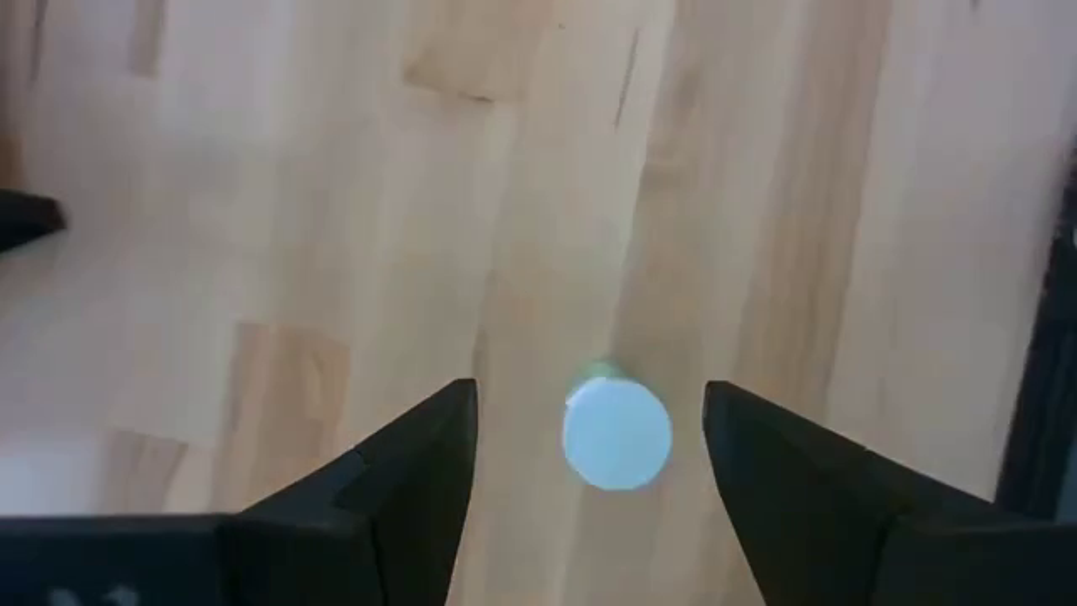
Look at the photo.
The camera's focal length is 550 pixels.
(1) Planning a pinch grasp on the white cap: how wide is it? I need it in inches. Return JSON.
Solution: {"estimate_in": 1.1}
(2) Tell me the distance from the viewpoint to the white cap. I need it in inches. Return JSON.
Solution: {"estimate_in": 5.1}
